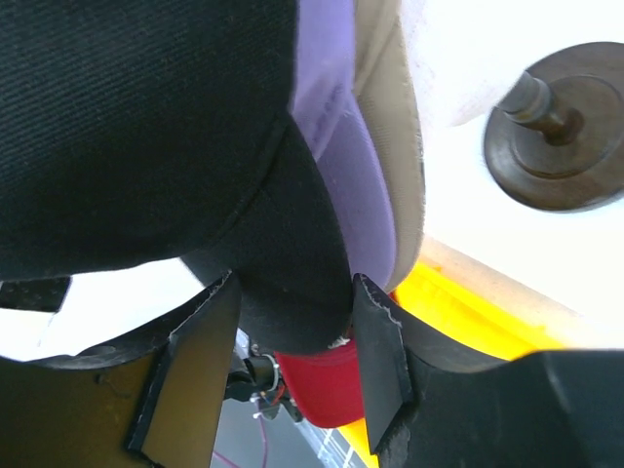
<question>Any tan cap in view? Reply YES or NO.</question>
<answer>YES.</answer>
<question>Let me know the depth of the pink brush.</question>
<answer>I don't see the pink brush anywhere in the frame.</answer>
